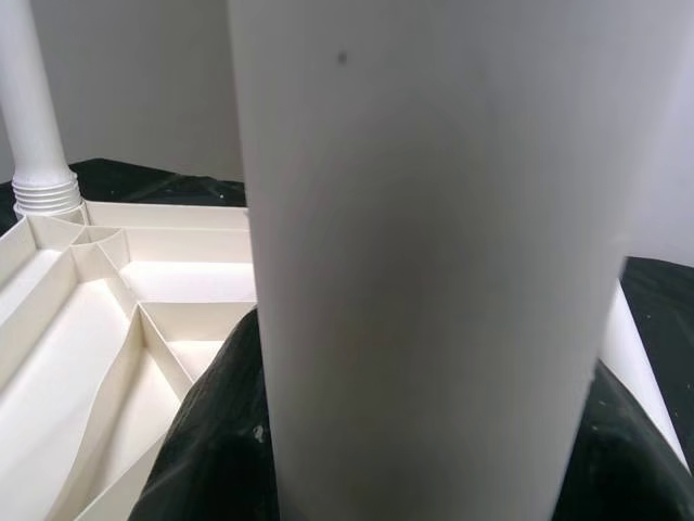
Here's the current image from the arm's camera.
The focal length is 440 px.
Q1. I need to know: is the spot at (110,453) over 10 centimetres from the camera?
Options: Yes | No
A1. Yes

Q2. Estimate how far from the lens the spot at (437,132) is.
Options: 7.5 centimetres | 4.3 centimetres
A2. 4.3 centimetres

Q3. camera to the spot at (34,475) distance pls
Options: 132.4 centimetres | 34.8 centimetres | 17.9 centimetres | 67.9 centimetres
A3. 17.9 centimetres

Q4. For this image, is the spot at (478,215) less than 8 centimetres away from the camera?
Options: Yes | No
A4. Yes

